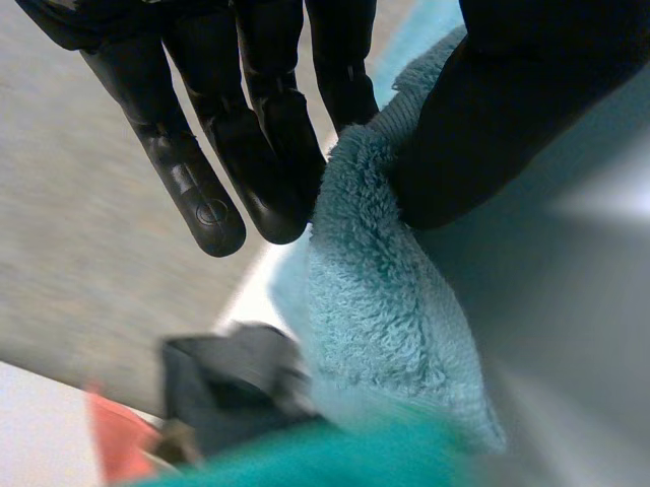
| pixel (x=57, y=245) distance from lens | 0.53 m |
| distance camera to pixel (x=161, y=337) | 0.59 m |
| depth order pixel (x=192, y=376) vs pixel (x=4, y=330) - farther | pixel (x=4, y=330) |
| pixel (x=237, y=282) range from camera | 0.61 m |
| distance from pixel (x=148, y=381) to pixel (x=237, y=282) | 0.20 m |
